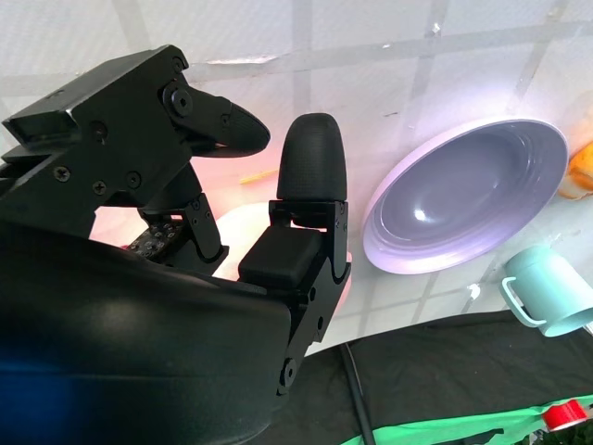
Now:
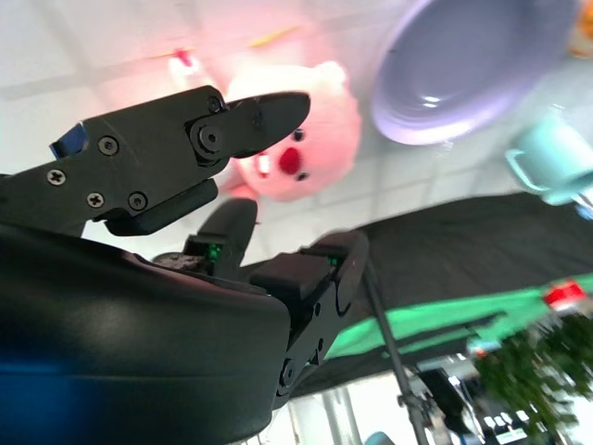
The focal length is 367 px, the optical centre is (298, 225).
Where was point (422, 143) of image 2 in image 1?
[411, 272]
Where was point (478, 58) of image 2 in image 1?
[470, 196]
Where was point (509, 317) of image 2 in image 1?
[505, 433]
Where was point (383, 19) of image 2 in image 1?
[376, 162]
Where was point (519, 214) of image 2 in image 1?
[512, 322]
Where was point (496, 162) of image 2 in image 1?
[489, 284]
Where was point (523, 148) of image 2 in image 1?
[517, 276]
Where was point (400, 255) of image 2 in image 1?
[390, 362]
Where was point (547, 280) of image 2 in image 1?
[547, 400]
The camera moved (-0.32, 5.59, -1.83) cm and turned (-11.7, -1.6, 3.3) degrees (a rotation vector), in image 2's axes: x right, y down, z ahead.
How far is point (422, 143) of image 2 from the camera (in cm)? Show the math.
In image 1: (411, 272)
Lens distortion: small
Corrected for the turn = (411, 272) rotated by (11.7, 1.6, -3.3) degrees = (422, 190)
Parallax in y = 190 − 143 = 47 px
Pixels from centre = 190 − 225 = -35 px
Depth = (focal length × move down − pixels from centre × move ahead) / parallax = (367 × 5.59 − (-35) × (-1.83)) / 47 = (2051.53 − 64.05) / 47 = 1987.48 / 47 = 42.3 cm
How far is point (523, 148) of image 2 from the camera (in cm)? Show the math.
In image 1: (517, 276)
Lens distortion: small
Corrected for the turn = (517, 276) rotated by (11.7, 1.6, -3.3) degrees = (531, 188)
Parallax in y = 188 − 148 = 40 px
Pixels from centre = 188 − 225 = -37 px
Depth = (focal length × move down − pixels from centre × move ahead) / parallax = (367 × 5.59 − (-37) × (-1.83)) / 40 = (2051.53 − 67.71) / 40 = 1983.82 / 40 = 49.6 cm
